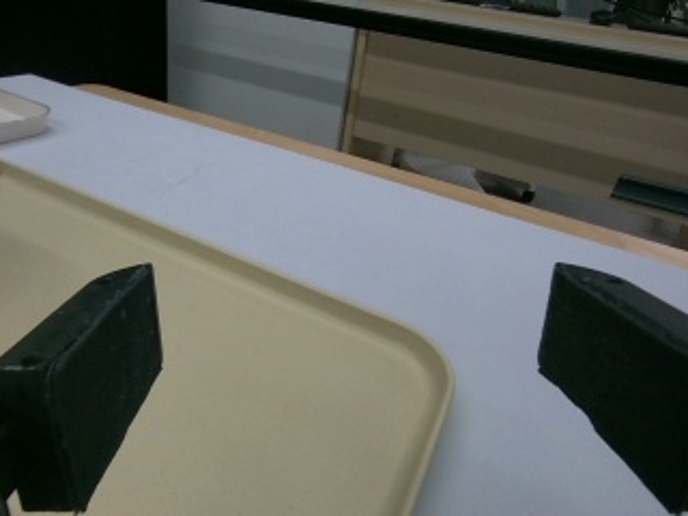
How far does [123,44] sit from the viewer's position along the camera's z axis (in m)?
1.319

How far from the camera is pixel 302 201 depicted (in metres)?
0.372

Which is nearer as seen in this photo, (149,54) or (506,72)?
(506,72)

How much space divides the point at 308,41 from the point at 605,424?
1.525 metres

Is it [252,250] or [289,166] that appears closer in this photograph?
[252,250]

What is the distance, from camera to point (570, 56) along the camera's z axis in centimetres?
93.7

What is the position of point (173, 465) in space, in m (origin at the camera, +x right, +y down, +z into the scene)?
(-0.061, 0.074, 0.162)

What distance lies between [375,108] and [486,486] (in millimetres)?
1400

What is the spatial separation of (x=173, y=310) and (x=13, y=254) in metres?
0.104

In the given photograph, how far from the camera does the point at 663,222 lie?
1.528 metres

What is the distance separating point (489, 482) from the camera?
0.181 metres

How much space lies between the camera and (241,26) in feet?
4.905

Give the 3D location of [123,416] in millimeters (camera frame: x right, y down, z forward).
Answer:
(-39, 28, 80)

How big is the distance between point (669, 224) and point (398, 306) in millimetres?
1601

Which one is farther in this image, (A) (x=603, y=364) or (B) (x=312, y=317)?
(B) (x=312, y=317)

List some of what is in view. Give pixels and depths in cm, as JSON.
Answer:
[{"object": "beige tray", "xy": [287, 355], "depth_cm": 21.9}]

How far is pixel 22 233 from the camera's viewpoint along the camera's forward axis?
0.267 metres

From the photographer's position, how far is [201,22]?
1.548 meters
